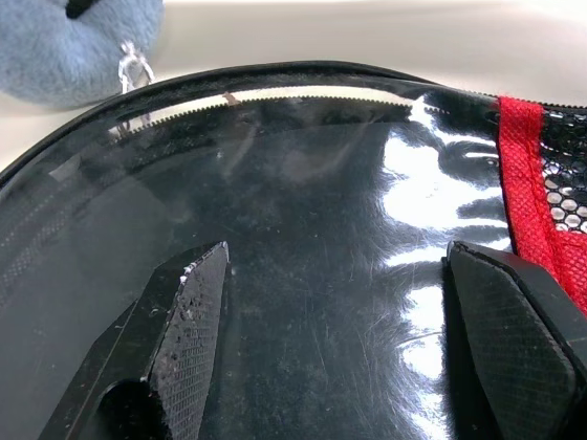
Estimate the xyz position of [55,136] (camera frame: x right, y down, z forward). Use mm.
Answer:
(-76, -27, 132)

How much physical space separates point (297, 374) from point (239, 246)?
38mm

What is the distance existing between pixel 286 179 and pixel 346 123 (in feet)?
0.091

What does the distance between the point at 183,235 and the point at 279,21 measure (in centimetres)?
10.6

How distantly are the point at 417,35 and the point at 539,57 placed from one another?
44 millimetres

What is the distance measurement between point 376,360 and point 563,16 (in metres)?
0.166

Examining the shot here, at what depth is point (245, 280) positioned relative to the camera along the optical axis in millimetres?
107

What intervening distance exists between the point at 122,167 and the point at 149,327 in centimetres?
8.1

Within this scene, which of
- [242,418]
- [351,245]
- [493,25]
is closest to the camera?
[242,418]

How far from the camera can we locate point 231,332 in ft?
0.321

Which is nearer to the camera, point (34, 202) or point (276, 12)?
point (34, 202)

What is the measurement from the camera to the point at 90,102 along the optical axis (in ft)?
0.517

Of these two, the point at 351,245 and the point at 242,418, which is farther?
the point at 351,245

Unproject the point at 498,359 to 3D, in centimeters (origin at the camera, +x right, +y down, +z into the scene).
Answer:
(3.8, 2.6, 7.4)

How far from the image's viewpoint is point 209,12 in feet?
0.593

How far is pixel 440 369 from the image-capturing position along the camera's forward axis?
89 millimetres

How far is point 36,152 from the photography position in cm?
12.8

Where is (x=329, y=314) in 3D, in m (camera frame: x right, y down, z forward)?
(0.009, 0.023, 0.100)

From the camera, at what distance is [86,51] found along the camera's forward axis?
141 mm

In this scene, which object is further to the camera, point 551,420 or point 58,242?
point 58,242

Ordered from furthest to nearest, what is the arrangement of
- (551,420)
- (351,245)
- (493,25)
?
(493,25), (351,245), (551,420)

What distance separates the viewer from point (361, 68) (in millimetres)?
136

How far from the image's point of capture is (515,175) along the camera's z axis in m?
0.115
